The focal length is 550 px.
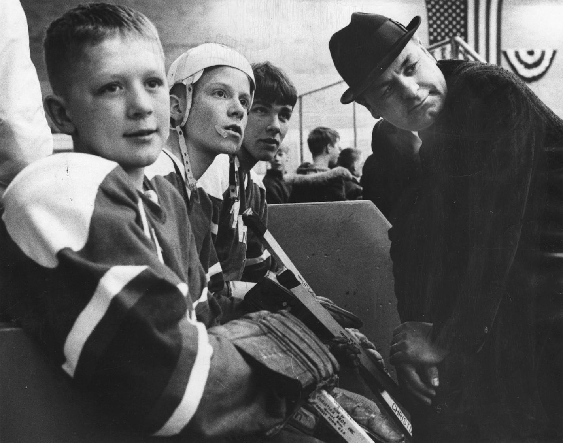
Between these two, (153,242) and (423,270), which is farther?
(423,270)

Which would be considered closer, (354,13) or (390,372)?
(354,13)

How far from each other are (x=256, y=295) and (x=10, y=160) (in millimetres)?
548

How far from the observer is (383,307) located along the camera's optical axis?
6.82 feet

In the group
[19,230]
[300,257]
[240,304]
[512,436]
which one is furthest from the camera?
[300,257]

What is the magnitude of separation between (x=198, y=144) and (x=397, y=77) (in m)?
0.52

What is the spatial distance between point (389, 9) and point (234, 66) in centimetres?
45

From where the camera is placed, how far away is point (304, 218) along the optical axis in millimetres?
2037

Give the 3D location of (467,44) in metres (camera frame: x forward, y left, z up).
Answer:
(1.57, -0.53, 0.51)

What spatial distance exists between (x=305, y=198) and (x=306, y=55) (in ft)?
2.50

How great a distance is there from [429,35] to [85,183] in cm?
115

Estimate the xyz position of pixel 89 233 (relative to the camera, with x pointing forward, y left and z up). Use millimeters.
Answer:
(693, 242, -15)

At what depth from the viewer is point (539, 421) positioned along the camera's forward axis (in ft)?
4.87

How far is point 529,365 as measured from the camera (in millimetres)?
1470

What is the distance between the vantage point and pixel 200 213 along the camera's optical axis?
1376mm

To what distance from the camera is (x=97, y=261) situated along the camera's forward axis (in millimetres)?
693

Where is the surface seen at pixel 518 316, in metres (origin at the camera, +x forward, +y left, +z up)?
(1.45, -0.62, -0.25)

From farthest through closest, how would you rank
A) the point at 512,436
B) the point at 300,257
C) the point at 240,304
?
the point at 300,257 → the point at 512,436 → the point at 240,304

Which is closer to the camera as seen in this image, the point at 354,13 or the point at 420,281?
the point at 354,13

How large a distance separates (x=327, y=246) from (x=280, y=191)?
0.27 meters

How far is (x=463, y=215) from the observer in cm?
142

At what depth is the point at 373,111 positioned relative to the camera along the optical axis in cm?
143

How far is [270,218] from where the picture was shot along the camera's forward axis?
2027mm
